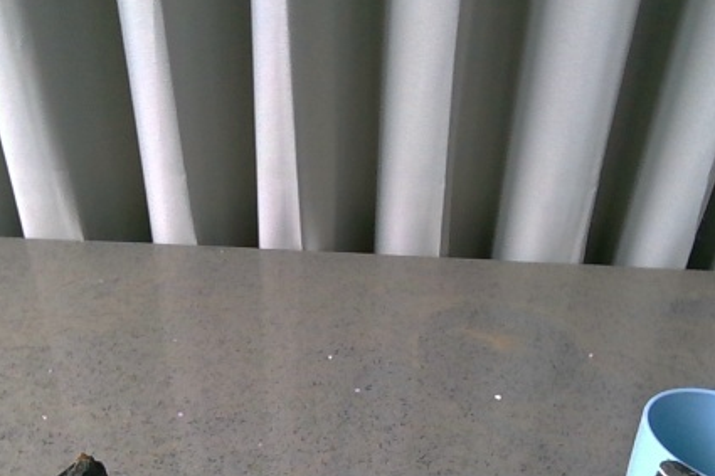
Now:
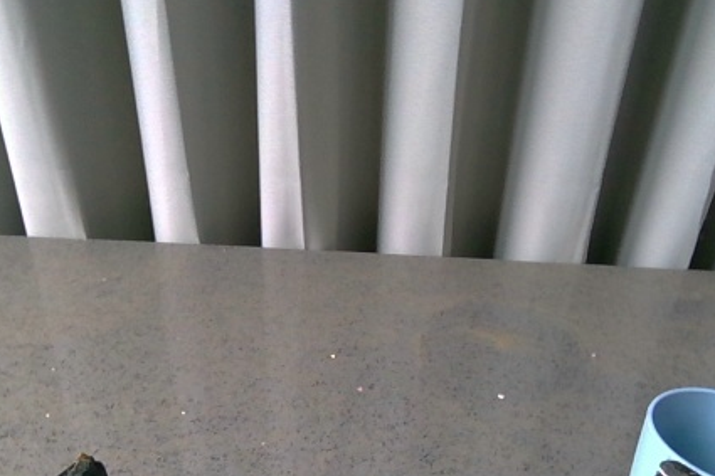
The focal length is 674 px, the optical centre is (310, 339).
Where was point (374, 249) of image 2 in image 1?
[371, 250]
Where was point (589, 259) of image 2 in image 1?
[586, 259]
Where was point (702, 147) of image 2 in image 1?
[699, 147]
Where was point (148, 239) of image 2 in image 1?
[146, 240]
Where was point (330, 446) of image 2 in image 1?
[327, 447]
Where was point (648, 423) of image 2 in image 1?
[644, 423]
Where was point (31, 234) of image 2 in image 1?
[28, 236]
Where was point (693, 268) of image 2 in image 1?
[691, 268]
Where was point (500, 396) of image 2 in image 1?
[497, 396]
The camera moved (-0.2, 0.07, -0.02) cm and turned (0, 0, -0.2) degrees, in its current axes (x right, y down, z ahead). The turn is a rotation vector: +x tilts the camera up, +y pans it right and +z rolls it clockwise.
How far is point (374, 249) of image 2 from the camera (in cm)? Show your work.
Match in image 1: (371, 250)
Lens distortion: small
With the camera's turn undone = (371, 250) rotated by (0, 0, 0.2) degrees = (371, 250)
Parallax in x = 371 - 374 = -3 px, too small to triangulate
Depth by eye ≈ 78.1 cm
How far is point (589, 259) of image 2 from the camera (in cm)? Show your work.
Match in image 1: (586, 259)
Lens distortion: small
With the camera's turn undone = (586, 259) rotated by (0, 0, 0.2) degrees = (586, 260)
Parallax in x = 586 - 589 = -3 px, too small to triangulate
Depth by eye ≈ 75.2 cm
